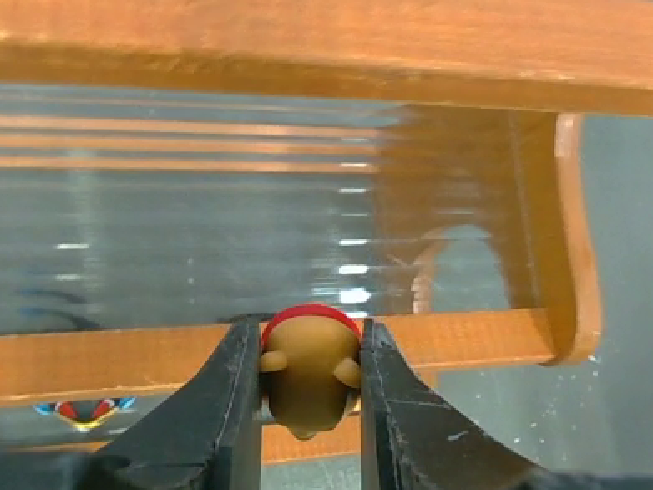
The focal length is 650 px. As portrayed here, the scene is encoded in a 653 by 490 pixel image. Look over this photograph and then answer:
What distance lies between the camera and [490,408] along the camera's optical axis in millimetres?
410

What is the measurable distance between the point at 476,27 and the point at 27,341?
15.7 centimetres

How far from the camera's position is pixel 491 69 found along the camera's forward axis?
0.101 m

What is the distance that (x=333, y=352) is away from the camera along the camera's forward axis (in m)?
0.130

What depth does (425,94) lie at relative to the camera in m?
0.103

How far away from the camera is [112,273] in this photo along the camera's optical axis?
13.98 inches

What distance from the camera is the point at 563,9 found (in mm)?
111

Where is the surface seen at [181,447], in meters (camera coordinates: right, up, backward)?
(-0.018, -0.025, -0.079)

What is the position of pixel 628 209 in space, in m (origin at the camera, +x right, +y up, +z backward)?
(0.220, 0.025, -0.480)

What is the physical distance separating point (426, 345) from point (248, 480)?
0.132 m

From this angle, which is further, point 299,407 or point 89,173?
point 89,173

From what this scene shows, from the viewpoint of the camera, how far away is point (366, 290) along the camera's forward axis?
0.393m

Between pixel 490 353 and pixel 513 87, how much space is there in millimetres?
149

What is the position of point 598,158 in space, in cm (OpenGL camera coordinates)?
(19.9, 6.3, -48.1)

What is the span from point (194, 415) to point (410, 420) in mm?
30

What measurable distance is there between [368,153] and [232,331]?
28.2 cm

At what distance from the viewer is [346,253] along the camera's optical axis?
0.396 m

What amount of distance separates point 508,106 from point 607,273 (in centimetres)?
39.1

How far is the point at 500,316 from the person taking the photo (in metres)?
0.245

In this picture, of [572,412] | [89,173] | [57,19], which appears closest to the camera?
[57,19]

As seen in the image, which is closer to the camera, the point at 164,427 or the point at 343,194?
the point at 164,427

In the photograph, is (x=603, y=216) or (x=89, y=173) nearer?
(x=89, y=173)

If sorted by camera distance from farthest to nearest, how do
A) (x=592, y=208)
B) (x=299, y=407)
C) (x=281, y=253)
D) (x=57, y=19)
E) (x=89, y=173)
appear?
1. (x=592, y=208)
2. (x=281, y=253)
3. (x=89, y=173)
4. (x=299, y=407)
5. (x=57, y=19)
